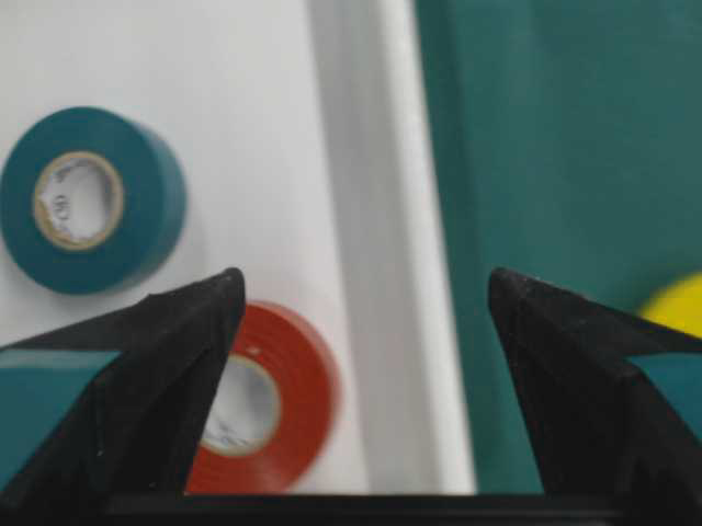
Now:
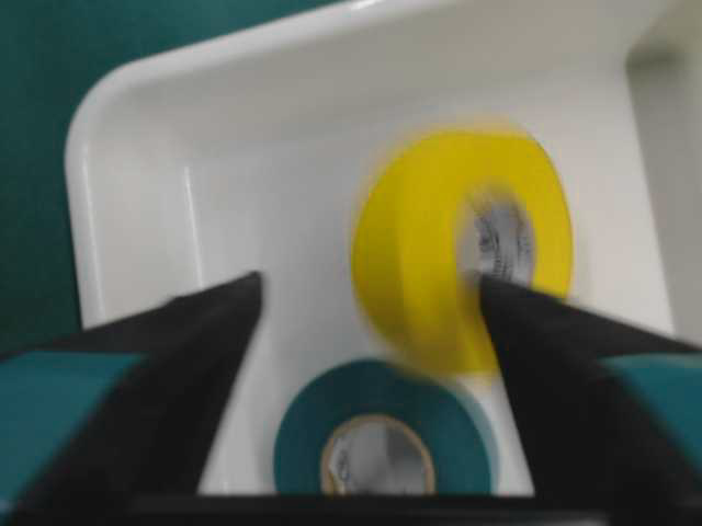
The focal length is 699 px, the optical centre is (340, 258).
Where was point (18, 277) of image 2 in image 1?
out of view
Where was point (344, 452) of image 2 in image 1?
[60, 190]
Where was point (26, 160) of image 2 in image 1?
out of view
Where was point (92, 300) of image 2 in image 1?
out of view
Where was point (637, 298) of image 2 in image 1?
[295, 63]
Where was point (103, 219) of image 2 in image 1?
out of view
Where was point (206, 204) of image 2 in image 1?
out of view
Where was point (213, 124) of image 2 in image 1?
out of view
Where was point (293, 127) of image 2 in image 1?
out of view
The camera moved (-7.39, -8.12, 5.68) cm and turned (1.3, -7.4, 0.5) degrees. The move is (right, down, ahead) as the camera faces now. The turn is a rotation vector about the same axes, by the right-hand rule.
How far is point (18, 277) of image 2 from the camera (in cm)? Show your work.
Match in image 1: out of view, so can't triangulate
Depth ≈ 28.5 cm
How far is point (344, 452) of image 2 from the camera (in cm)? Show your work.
Match in image 1: (60, 190)
Lens distortion: small
With the camera's turn undone = (60, 190) rotated by (-1.3, 7.4, -0.5) degrees = (160, 210)
Shift in y = 210 - 452 = -242 px
Pixels from centre = 210 - 258 = -48 px
Depth = (focal length * move down - pixels from centre * move ahead) / shift = (699 * (-8.12) - (-48) * 5.68) / (-242) = (-5675.88 - (-272.64)) / (-242) = -5403.24 / (-242) = 22.3 cm
